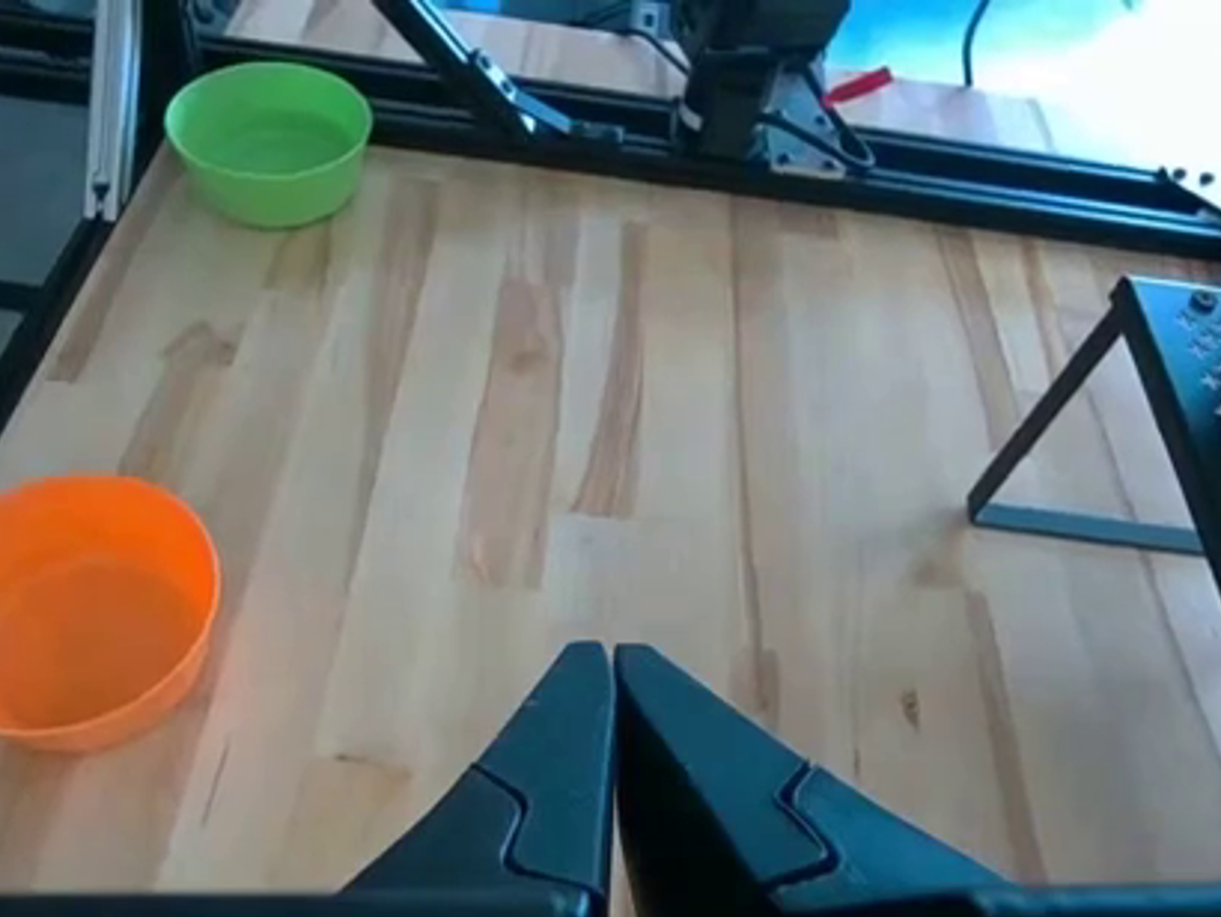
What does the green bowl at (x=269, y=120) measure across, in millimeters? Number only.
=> 116
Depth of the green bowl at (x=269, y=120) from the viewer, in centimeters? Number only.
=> 62.4
